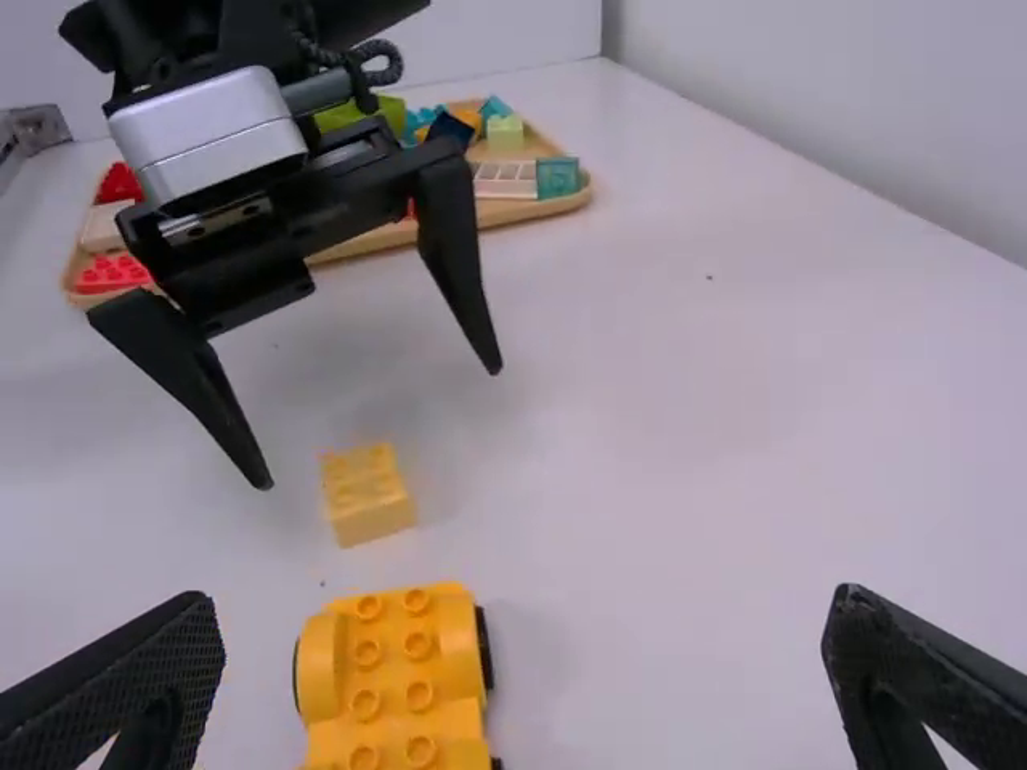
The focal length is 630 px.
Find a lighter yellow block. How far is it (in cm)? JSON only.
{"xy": [369, 506], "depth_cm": 24.7}
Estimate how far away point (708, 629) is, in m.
0.221
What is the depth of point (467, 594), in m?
0.207
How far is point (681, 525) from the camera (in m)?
0.255
